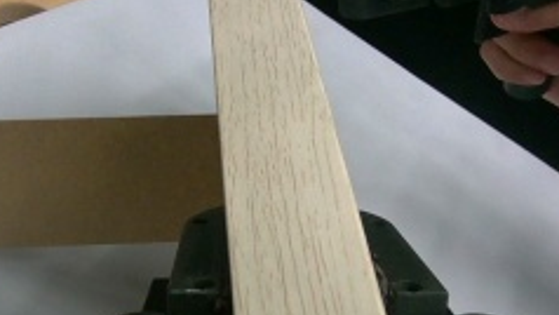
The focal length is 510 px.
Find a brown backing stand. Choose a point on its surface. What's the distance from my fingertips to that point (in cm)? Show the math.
Where the fingertips would meet: pixel (282, 244), depth ≈ 11.2 cm
Brown backing stand: pixel (57, 177), depth ≈ 23.7 cm
Ahead = object depth - fingertip depth = 23.7 - 11.2 = 12.5 cm
Right of the fingertips ≈ -9.4 cm
Down from the fingertips ≈ -2.9 cm
Straight-line distance = √(ahead² + right² + down²) = √(12.5² + (-9.4)² + (-2.9)²) = 15.9 cm
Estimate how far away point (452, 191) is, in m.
0.426
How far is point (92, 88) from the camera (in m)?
0.350
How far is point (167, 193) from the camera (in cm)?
24.3
